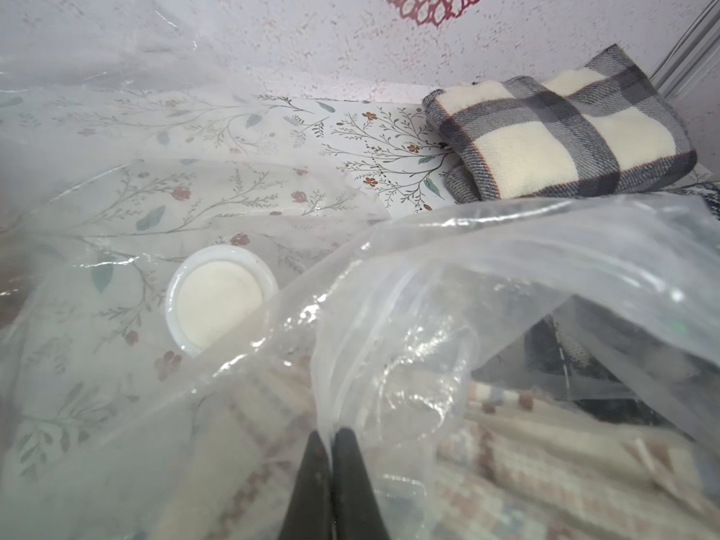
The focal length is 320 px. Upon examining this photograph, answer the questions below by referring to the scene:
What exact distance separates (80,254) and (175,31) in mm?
273

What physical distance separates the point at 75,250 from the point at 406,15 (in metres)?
0.430

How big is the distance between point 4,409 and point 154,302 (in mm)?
87

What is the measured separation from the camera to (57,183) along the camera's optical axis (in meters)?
0.253

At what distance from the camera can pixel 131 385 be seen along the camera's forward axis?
182 mm

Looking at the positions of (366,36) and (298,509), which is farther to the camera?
(366,36)

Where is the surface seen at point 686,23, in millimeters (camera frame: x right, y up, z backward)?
(490, 347, -511)

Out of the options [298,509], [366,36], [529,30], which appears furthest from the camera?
[529,30]

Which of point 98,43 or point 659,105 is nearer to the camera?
point 98,43

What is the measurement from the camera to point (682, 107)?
0.558 m

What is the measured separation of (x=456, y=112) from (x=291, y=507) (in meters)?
0.356

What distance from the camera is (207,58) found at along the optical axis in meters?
0.375

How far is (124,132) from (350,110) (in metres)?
0.254

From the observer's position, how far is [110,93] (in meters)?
0.334

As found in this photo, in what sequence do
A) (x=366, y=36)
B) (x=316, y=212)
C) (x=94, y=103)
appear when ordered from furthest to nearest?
(x=366, y=36) > (x=94, y=103) > (x=316, y=212)

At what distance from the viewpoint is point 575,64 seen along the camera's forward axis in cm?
51.8

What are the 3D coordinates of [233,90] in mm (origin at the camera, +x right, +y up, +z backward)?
(-156, 206, -382)

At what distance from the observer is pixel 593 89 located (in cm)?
37.9

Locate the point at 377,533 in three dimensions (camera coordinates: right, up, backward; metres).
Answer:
(0.003, -0.047, -0.063)

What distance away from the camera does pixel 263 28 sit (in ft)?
1.215

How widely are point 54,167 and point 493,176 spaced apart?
1.274ft

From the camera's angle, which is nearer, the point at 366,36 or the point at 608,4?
the point at 366,36

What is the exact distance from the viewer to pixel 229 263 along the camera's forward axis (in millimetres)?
201
